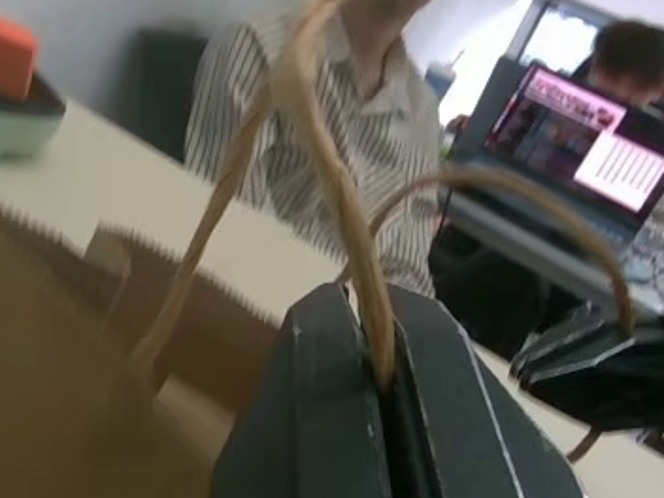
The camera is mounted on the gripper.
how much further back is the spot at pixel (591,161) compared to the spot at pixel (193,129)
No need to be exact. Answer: I'd say 46cm.
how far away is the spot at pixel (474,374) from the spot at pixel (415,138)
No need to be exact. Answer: Close to 112cm.
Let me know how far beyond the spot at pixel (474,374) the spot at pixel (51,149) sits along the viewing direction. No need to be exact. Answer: Something like 57cm.
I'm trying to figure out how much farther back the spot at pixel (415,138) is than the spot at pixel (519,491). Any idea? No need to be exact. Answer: 111cm, approximately.
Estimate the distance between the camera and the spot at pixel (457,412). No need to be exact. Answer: Roughly 7cm.
